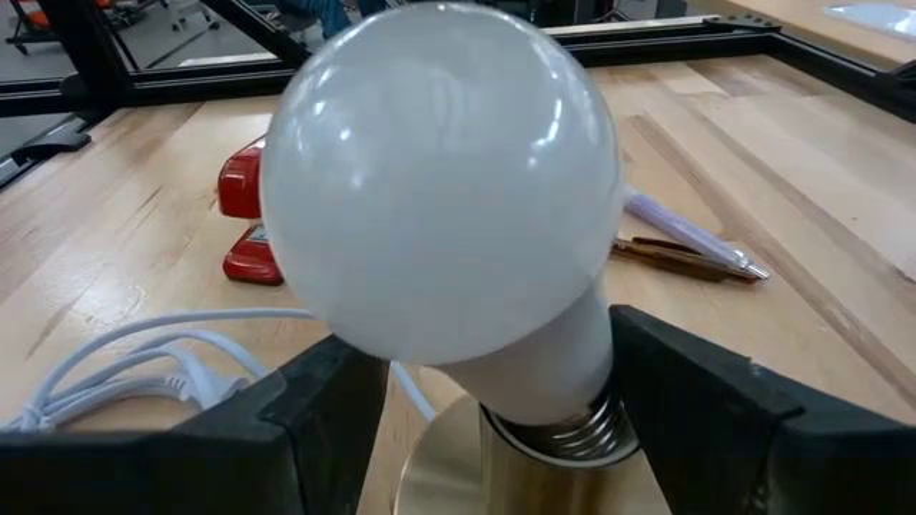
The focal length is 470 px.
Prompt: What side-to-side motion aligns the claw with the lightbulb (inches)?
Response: left by 0.5 inches

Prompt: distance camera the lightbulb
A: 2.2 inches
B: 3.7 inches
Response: A

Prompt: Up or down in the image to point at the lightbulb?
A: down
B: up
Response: B

